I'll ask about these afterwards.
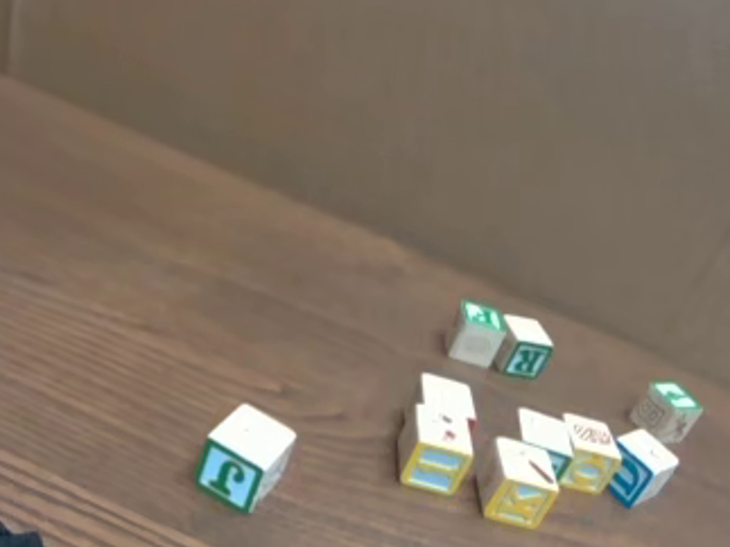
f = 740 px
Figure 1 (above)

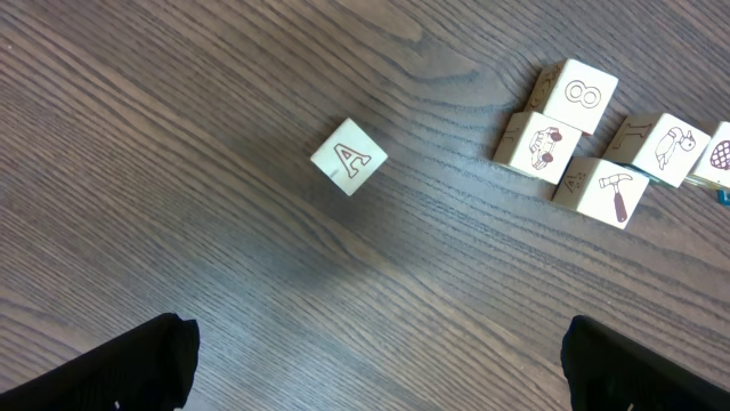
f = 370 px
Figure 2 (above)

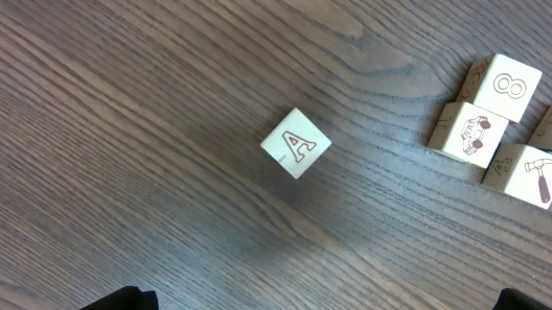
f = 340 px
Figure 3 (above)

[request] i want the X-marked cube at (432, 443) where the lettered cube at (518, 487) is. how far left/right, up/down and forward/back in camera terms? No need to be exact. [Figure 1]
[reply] Right: 0.04 meters, down: 0.02 meters, forward: 0.00 meters
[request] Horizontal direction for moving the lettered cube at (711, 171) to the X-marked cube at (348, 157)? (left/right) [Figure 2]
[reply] Left
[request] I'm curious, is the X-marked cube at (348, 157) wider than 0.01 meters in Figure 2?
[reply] Yes
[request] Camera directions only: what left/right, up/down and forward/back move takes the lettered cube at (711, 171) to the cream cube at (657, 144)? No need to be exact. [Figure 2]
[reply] Left: 0.03 meters, up: 0.01 meters, back: 0.00 meters
